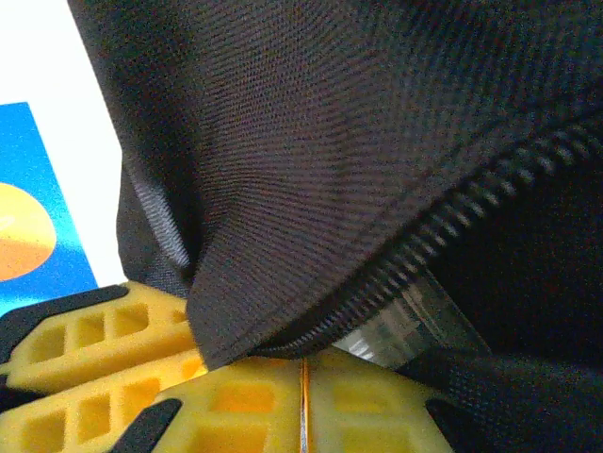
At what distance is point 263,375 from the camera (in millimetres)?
73

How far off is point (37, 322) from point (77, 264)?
2.071 feet

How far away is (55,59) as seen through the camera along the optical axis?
0.592m

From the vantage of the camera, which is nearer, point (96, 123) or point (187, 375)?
point (187, 375)

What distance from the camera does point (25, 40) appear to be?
569 millimetres

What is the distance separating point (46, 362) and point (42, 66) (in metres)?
0.656

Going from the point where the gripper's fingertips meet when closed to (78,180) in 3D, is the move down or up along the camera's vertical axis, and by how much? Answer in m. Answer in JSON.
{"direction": "up", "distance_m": 0.111}

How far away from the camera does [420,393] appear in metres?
0.066

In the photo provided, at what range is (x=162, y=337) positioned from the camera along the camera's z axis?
0.357 feet

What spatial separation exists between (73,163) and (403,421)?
2.339ft

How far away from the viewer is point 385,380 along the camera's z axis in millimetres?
71

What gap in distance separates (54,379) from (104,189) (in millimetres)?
635

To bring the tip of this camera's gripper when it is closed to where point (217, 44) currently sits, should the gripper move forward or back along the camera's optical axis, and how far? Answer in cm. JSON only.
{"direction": "back", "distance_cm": 2.0}

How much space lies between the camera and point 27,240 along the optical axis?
2.013ft

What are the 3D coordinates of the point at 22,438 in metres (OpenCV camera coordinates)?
(-0.067, 0.052, 0.089)

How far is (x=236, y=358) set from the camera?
7.4cm

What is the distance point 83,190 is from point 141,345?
639 millimetres

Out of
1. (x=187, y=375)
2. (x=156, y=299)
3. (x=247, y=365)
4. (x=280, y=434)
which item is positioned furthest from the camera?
(x=156, y=299)

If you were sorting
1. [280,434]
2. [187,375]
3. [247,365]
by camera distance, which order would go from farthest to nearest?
[187,375]
[247,365]
[280,434]

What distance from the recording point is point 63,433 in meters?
0.093

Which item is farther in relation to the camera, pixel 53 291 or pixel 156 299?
pixel 53 291

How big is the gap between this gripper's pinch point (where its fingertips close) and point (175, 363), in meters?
0.037

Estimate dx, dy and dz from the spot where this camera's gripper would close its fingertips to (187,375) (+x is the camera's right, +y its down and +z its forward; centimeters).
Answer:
(-3.1, 0.5, 0.3)

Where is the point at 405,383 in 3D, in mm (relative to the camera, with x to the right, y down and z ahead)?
(20, 30, 69)

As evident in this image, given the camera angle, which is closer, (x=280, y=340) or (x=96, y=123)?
(x=280, y=340)

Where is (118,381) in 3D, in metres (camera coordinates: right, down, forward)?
(-0.048, 0.042, 0.097)

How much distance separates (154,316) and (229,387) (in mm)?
54
